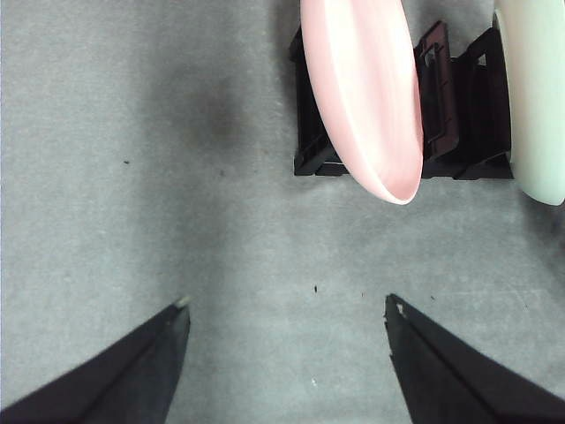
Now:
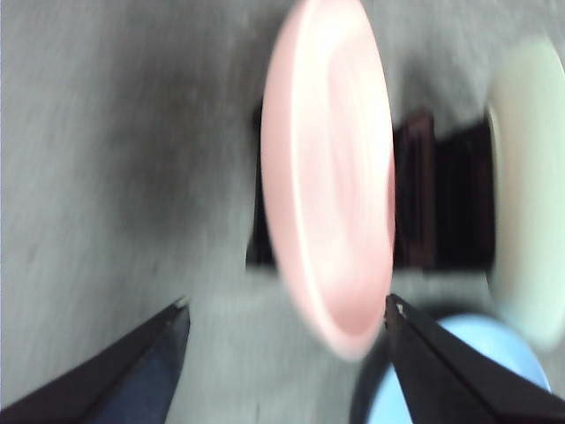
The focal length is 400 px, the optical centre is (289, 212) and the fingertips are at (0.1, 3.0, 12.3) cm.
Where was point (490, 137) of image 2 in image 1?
[500, 40]
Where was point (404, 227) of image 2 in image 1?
[431, 132]
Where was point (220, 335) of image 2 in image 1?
[278, 224]
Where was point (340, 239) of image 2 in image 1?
[377, 136]
